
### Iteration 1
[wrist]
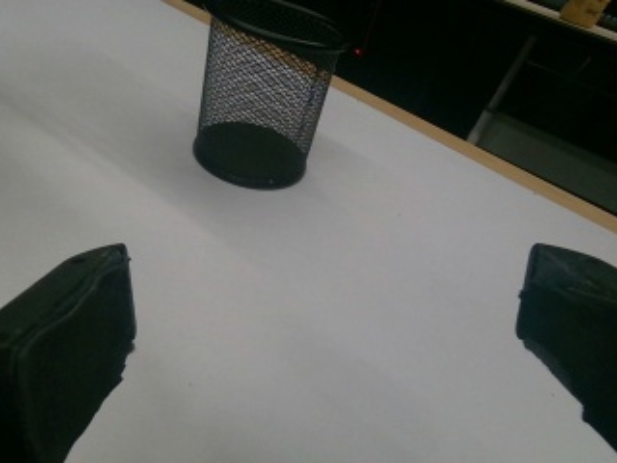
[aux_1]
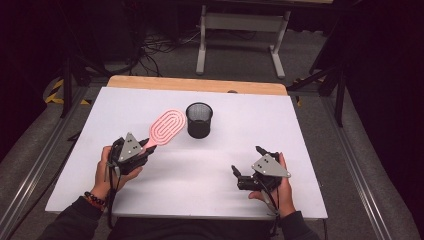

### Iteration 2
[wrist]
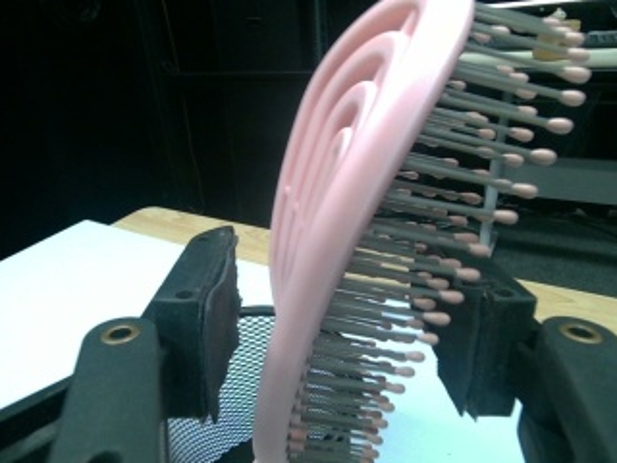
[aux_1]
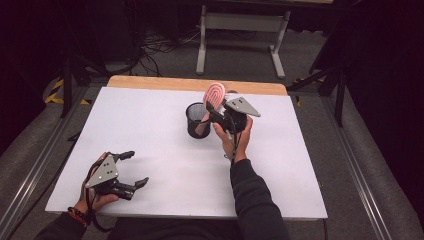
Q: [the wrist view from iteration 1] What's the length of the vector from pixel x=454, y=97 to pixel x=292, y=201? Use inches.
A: 60.1
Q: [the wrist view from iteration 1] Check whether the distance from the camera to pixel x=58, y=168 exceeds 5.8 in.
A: Yes
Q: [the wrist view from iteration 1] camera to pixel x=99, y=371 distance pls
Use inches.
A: 2.9
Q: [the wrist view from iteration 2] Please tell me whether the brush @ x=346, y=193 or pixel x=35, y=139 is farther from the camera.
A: pixel x=35, y=139
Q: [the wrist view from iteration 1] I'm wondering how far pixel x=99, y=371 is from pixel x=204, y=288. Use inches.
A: 5.2
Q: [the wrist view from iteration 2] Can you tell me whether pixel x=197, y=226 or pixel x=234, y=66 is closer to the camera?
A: pixel x=197, y=226
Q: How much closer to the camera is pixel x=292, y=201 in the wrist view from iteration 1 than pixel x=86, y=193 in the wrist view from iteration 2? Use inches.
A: 37.1
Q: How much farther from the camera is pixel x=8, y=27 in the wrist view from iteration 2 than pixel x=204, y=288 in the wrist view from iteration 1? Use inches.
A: 30.5
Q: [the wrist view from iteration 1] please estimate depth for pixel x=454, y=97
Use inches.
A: 63.5
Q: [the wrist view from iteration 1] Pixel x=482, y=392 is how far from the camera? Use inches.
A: 8.0
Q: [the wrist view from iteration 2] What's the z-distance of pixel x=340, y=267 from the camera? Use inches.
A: 2.5
